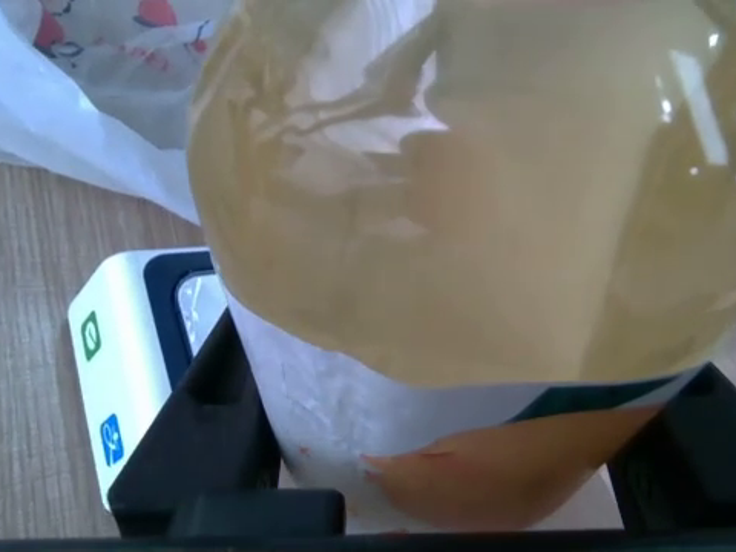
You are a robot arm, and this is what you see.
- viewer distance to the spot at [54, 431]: 210 millimeters
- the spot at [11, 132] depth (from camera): 231 millimeters
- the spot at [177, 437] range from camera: 73 millimeters
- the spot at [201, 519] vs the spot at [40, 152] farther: the spot at [40, 152]
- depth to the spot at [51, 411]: 213 millimeters
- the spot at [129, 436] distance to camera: 189 millimeters
